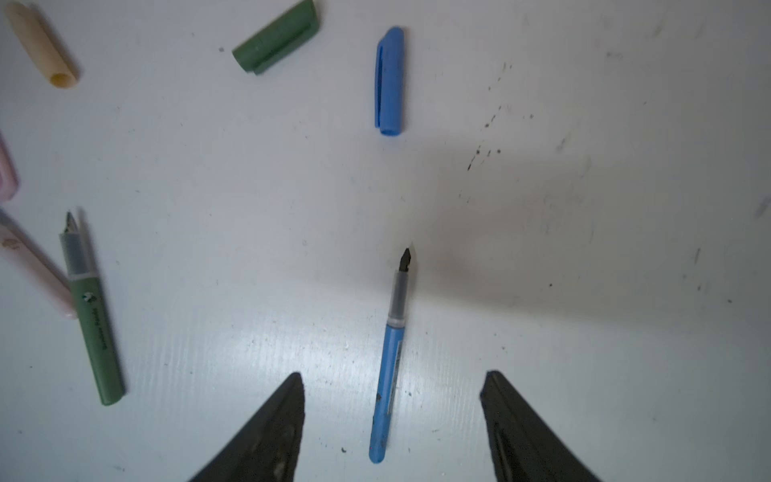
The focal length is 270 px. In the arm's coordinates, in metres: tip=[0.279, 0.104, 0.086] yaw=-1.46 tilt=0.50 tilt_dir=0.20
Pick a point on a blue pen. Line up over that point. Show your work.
Blue pen: at (394, 328)
Spot straight below the gripper: (397, 325)
Offset right in the picture ≈ -0.001 m
Offset up in the picture ≈ -0.002 m
Picture right, in the arm's axes = (cos(yaw), sin(yaw)) = (cos(-1.46), sin(-1.46)) = (0.111, -0.994)
Picture up, in the arm's axes = (-sin(yaw), cos(yaw)) = (0.994, 0.111)
Move = offset right × picture right + offset up × picture up = -0.001 × (0.111, -0.994) + (-0.002) × (0.994, 0.111) = (-0.002, 0.001) m
Target = tip + move = (0.279, 0.104) + (-0.002, 0.001) = (0.277, 0.105) m
Length of the move = √((-0.002)² + 0.001²) = 0.002 m
Lined up before the move (within 0.02 m)? 0.002 < 0.02, so yes
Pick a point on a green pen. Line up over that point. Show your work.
Green pen: at (84, 282)
Spot straight below the gripper: (397, 325)
Offset right in the picture ≈ -0.207 m
Offset up in the picture ≈ 0.024 m
Picture right, in the arm's axes = (cos(yaw), sin(yaw)) = (cos(-1.46), sin(-1.46)) = (0.111, -0.994)
Picture up, in the arm's axes = (-sin(yaw), cos(yaw)) = (0.994, 0.111)
Move = offset right × picture right + offset up × picture up = -0.207 × (0.111, -0.994) + 0.024 × (0.994, 0.111) = (0.001, 0.208) m
Target = tip + move = (0.279, 0.104) + (0.001, 0.208) = (0.280, 0.312) m
Length of the move = √(0.001² + 0.208²) = 0.208 m
Lined up before the move (within 0.02 m)? 0.208 ≥ 0.02, so no
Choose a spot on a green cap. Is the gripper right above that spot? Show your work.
Green cap: at (271, 44)
Spot straight below the gripper: (397, 325)
Offset right in the picture ≈ -0.077 m
Offset up in the picture ≈ 0.162 m
Picture right, in the arm's axes = (cos(yaw), sin(yaw)) = (cos(-1.46), sin(-1.46)) = (0.111, -0.994)
Picture up, in the arm's axes = (-sin(yaw), cos(yaw)) = (0.994, 0.111)
Move = offset right × picture right + offset up × picture up = -0.077 × (0.111, -0.994) + 0.162 × (0.994, 0.111) = (0.152, 0.095) m
Target = tip + move = (0.279, 0.104) + (0.152, 0.095) = (0.431, 0.199) m
Length of the move = √(0.152² + 0.095²) = 0.179 m
Lined up (within 0.02 m)? 0.179 ≥ 0.02, so no
